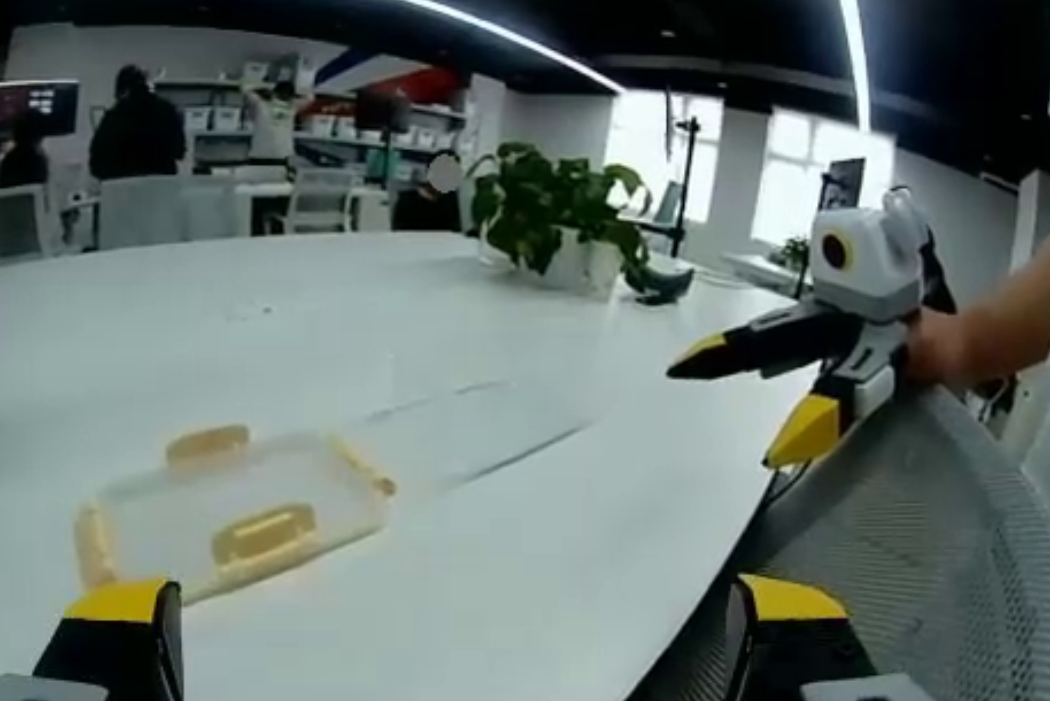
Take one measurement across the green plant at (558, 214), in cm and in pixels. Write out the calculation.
Physical size ≈ 33.8 cm
Edge pixels: (473, 195), (639, 233)
Apparent size = √((639 - 473)² + (233 - 195)²) = 170 px
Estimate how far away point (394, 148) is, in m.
3.950
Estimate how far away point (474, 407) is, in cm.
44.7
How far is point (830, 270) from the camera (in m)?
0.255
